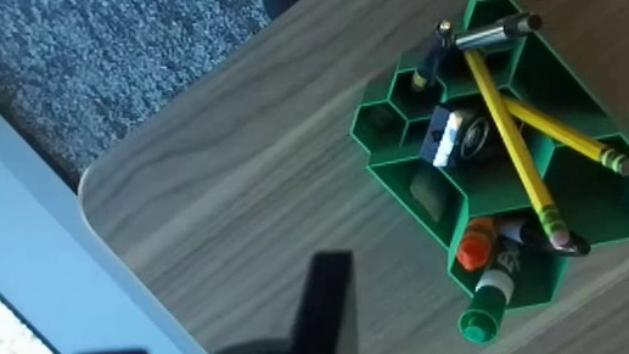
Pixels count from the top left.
[request] Tell me the distance from the viewpoint to the surface at 444,63. Measure in centimeters.
[reply] Maybe 42.3 cm.
[request] camera distance: the surface at 4,24 less than the surface at 534,324? Write 1 for yes and 0 for no.
[reply] 0
[request] What is the true 3D distance from the surface at 299,175 to the surface at 444,63? Measure in centimeters.
[reply] Somewhere around 11.3 cm.
[request] Compute the depth of the surface at 562,329 in camera coordinates. Measure in centimeters.
[reply] The depth is 50.4 cm.
[request] Report the point-to-point distance between the surface at 4,24 and the surface at 316,348. Measure in centimeters.
[reply] roughly 123.0 cm
[request] is the surface at 316,348 behind the surface at 299,175 depth-wise
Write 1 for yes and 0 for no.
[reply] 0
[request] Is the gap between the camera and the surface at 469,335 smaller than 20 cm? Write 1 for yes and 0 for no.
[reply] 0
[request] Can you estimate how far the surface at 469,335 is from the surface at 562,329? Measure in centimeters.
[reply] 14.1 cm or so.
